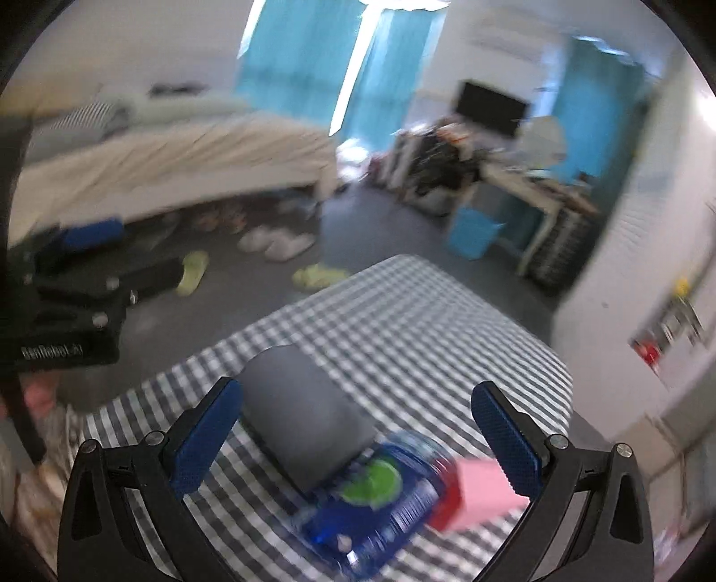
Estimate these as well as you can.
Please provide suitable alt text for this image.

A robot gripper reaches toward objects on a checked tabletop in a bedroom.

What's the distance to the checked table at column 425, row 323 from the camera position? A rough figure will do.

around 375 mm

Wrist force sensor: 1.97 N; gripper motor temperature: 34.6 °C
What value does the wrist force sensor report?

1.97 N

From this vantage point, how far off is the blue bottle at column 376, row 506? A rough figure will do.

around 129 mm

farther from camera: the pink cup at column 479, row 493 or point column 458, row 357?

point column 458, row 357

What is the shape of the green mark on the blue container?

The green mark is roughly round.

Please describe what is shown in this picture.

A robot gripper with two open fingers is positioned above a checked tabletop holding a dark grey object, a blue cylindrical container and a pink object, with a bed, a desk and blue curtains in the room behind.

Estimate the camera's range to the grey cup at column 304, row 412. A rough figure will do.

around 168 mm

